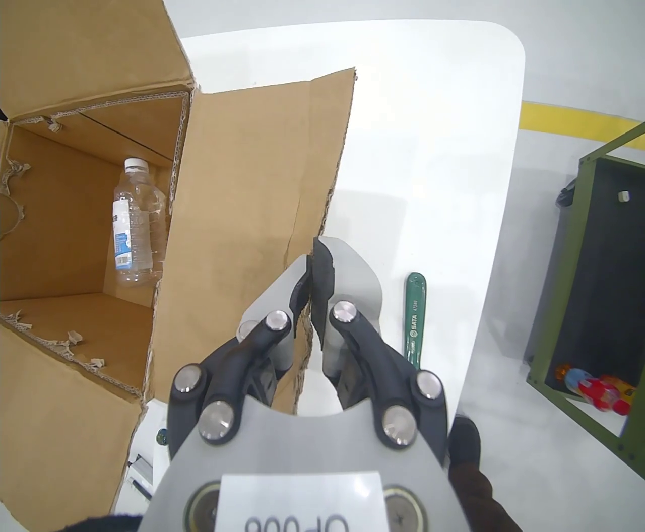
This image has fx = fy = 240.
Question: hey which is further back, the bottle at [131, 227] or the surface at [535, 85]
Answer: the surface at [535, 85]

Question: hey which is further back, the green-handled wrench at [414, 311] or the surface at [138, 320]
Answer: the surface at [138, 320]

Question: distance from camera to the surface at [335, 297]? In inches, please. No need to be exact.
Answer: about 4 in

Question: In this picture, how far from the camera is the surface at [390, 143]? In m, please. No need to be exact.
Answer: about 0.28 m

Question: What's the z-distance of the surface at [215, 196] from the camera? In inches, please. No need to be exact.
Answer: about 7 in

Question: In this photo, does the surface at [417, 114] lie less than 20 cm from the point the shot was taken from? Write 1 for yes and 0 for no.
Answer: 0

